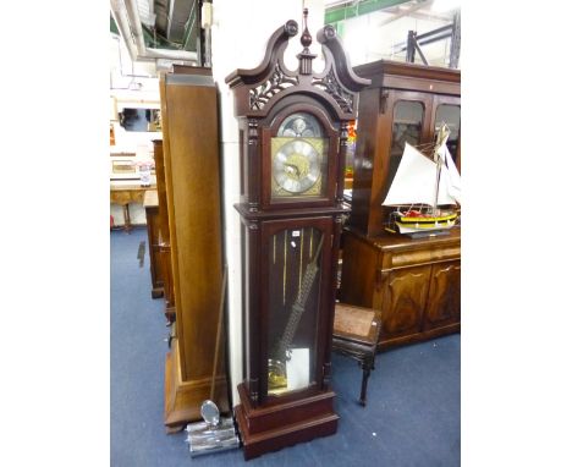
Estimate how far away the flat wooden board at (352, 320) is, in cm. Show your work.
Endpoints: (334, 317), (376, 324)
Real size ≈ 24.7 cm
Size in pixels = √((376 − 334)² + (324 − 317)²) = 43 px
Focal length ≈ 360 px
Distance = focal length × real size / size in pixels = 360 × 24.7 / 43 = 206.8 cm
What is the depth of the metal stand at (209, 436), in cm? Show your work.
Endpoints: (185, 441), (236, 432)
Real size ≈ 25.4 cm
Size in pixels = √((236 − 185)² + (441 − 432)²) = 52 px
Distance = focal length × real size / size in pixels = 360 × 25.4 / 52 = 175.8 cm
